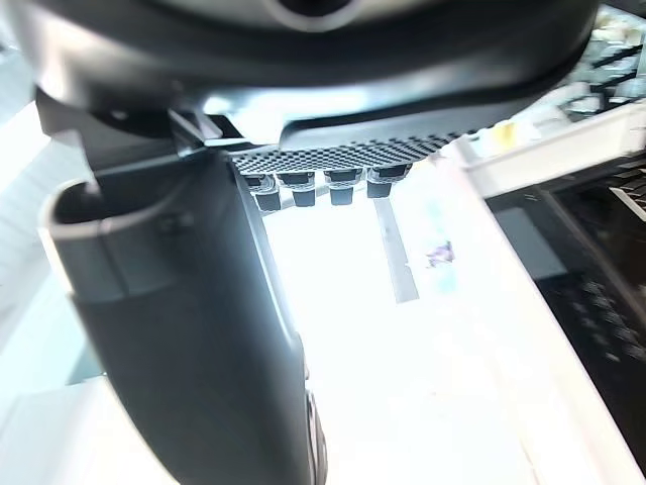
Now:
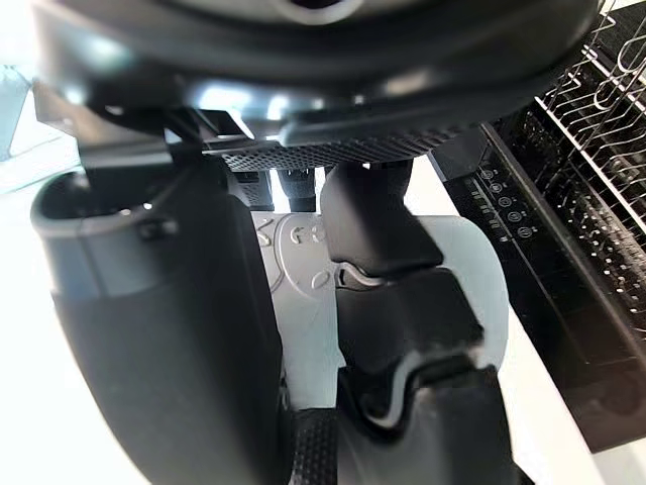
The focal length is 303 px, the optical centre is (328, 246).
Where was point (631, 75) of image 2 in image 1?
out of view
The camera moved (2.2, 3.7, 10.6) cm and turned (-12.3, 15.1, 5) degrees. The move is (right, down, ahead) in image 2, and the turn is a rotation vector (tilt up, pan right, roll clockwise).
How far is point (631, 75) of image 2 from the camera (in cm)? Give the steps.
Same point in image 1: out of view, so can't triangulate
Depth ~ 44.5 cm
